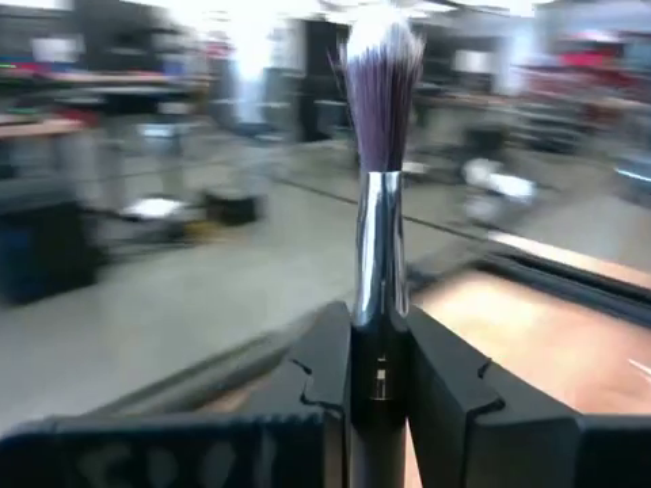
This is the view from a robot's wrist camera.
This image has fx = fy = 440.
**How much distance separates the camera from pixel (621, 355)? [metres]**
0.45

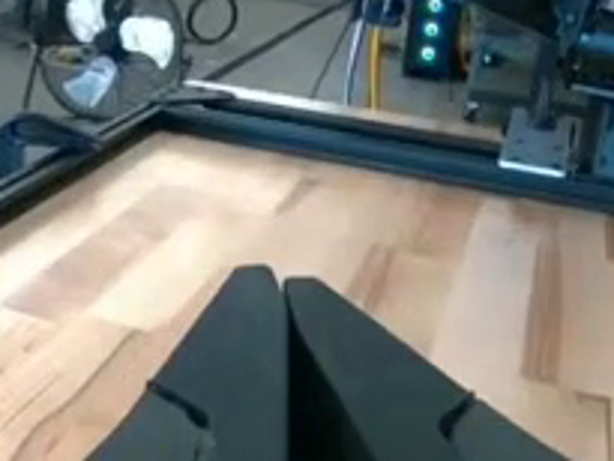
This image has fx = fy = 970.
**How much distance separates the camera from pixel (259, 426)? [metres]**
0.07

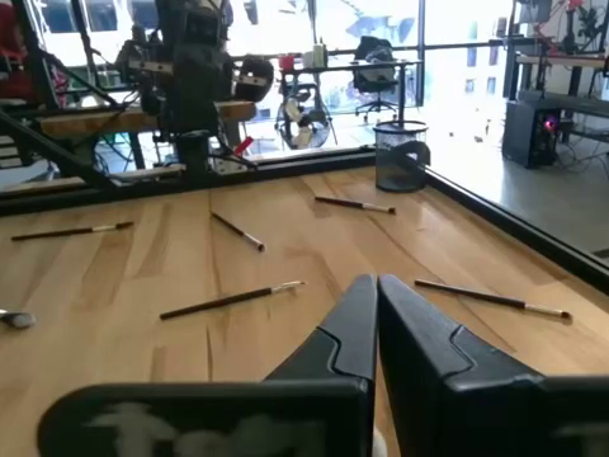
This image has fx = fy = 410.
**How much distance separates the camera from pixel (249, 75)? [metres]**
0.58

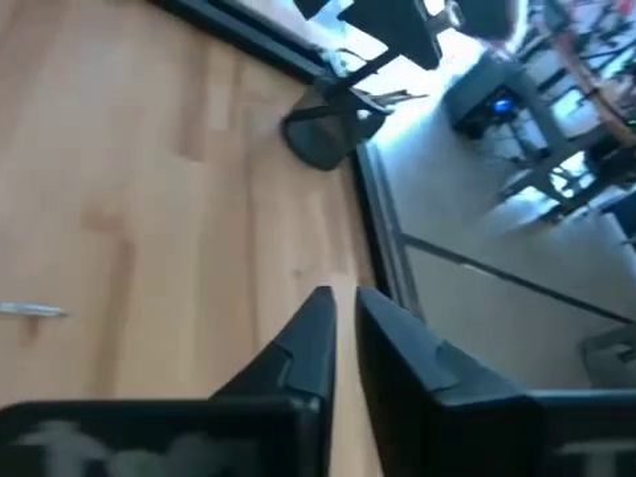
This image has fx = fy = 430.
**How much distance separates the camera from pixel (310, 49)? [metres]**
0.57

